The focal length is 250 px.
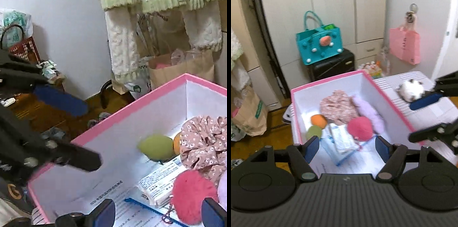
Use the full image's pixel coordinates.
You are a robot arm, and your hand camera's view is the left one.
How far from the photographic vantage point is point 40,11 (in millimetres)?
1227

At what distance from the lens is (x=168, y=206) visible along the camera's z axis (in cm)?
28.8

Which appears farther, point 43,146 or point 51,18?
point 51,18

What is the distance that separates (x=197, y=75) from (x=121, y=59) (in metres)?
0.369

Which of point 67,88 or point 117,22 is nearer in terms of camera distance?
point 117,22

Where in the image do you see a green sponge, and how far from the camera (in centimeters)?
(156, 146), 35.9 centimeters

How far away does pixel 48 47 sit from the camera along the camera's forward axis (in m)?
1.344

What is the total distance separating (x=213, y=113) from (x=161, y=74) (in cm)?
72.8

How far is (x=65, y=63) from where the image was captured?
56.90 inches

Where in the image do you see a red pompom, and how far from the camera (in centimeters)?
(192, 196), 25.4 centimeters

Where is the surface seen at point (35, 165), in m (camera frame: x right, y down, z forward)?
(-0.048, 0.030, 0.142)

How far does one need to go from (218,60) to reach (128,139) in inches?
41.36

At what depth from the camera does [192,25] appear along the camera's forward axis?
1.073 m

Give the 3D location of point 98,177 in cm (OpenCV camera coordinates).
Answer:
(-2.3, 8.9, 34.3)

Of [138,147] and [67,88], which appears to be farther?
[67,88]

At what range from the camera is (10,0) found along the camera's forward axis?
1111mm

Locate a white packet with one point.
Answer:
(161,182)

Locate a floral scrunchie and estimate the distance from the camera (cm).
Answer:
(207, 137), 29.4 cm

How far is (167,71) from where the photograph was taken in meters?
1.041

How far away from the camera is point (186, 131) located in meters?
0.310

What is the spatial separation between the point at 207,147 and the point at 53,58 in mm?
1255
